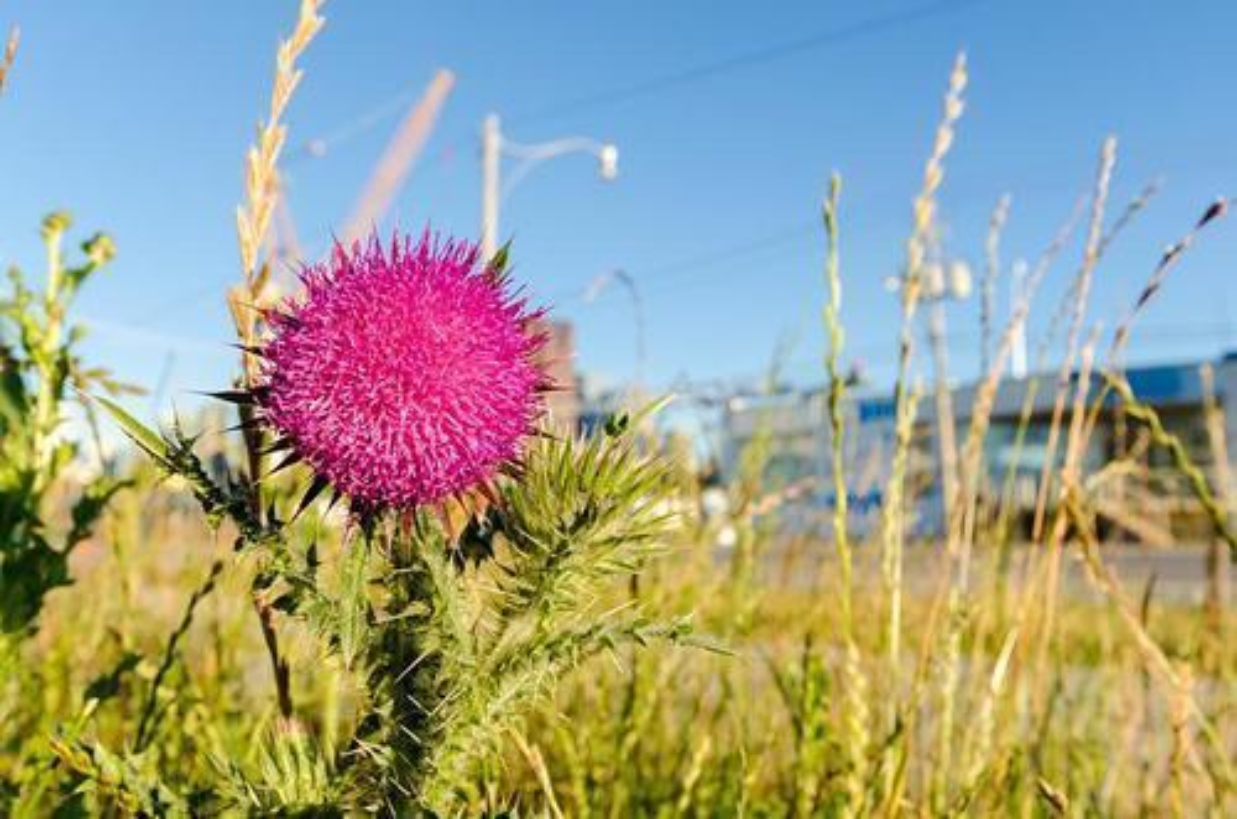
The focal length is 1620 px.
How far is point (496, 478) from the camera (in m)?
0.311
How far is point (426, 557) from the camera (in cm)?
29.1
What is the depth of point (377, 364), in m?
0.298
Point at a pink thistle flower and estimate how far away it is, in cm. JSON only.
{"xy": [402, 372], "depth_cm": 29.8}
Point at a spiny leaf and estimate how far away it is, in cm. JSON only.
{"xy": [134, 429], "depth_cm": 29.9}
